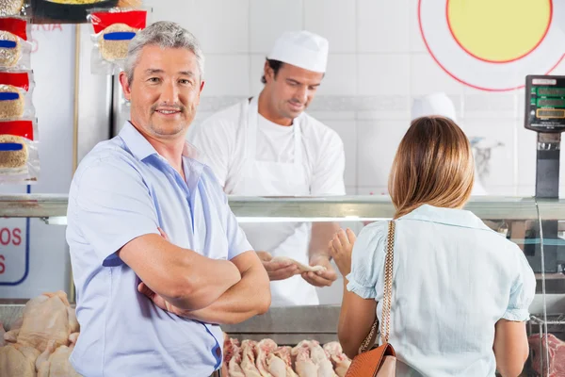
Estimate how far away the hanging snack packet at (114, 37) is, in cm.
284.0
